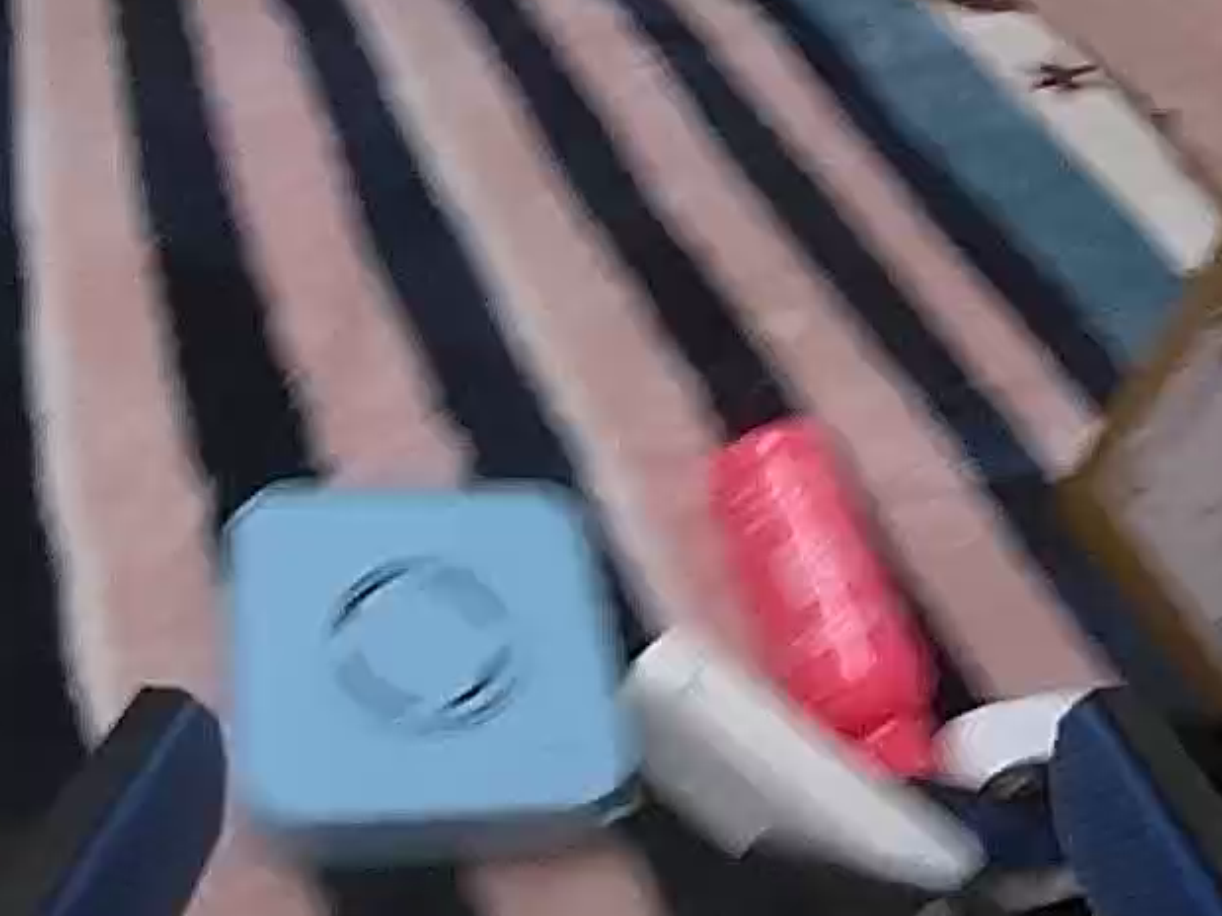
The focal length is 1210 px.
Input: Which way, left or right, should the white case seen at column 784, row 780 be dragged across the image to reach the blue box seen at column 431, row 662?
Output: left
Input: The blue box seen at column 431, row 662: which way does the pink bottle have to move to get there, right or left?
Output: left
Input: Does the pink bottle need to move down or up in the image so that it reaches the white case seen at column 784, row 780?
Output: down
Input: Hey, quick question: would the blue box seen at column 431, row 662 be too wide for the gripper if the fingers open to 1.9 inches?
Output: yes
